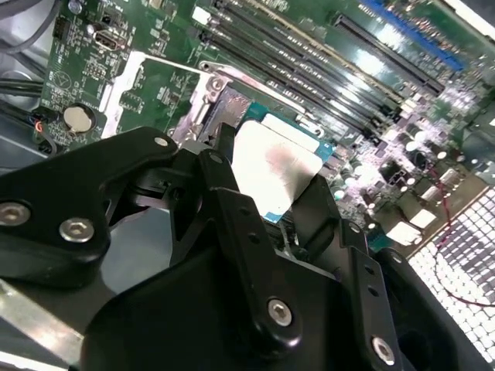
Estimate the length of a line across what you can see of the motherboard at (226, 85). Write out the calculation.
Actual size ≈ 30.4 cm
Endpoints: (51, 53), (463, 130)
Size in pixels = √((463 − 51)² + (130 − 53)²) = 419 px
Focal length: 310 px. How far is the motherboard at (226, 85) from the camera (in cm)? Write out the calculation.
Distance from the camera = focal length × actual size / size in pixels = 310 × 30.4 / 419 = 22.5 cm
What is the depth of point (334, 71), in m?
0.207
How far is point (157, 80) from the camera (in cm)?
21.5
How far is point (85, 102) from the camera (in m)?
0.224
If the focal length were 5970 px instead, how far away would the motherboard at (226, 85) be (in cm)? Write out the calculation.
Distance from the camera = focal length × actual size / size in pixels = 5970 × 30.4 / 419 = 433.1 cm
